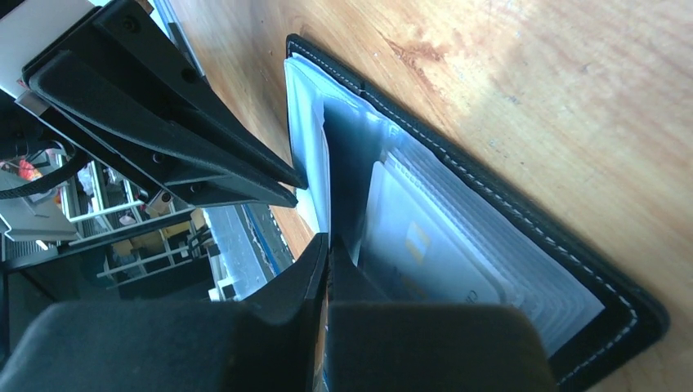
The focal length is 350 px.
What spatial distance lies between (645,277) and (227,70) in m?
0.305

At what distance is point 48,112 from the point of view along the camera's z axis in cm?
16.7

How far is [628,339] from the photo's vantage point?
0.067 metres

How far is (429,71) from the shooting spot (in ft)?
0.320

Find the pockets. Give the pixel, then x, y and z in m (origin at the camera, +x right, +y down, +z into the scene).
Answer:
(321, 175), at (-0.010, -0.008, 0.160)

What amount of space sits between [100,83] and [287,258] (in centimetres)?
18.8

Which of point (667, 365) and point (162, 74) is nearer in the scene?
point (667, 365)

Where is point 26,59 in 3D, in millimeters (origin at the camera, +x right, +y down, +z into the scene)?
(-145, -62, 159)

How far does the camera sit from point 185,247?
4.569 meters

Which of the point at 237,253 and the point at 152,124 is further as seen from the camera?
the point at 237,253

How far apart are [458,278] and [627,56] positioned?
0.055 m

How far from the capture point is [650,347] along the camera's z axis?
2.59 inches

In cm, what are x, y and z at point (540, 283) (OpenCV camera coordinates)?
(4.1, 1.9, 7.3)

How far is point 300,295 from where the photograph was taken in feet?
0.265

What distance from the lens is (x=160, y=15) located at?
50.9 cm

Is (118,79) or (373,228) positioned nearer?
(373,228)

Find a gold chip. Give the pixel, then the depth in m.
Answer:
(414, 251), 0.100 m

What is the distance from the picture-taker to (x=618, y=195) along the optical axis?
65 mm

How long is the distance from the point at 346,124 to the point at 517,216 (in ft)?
0.234
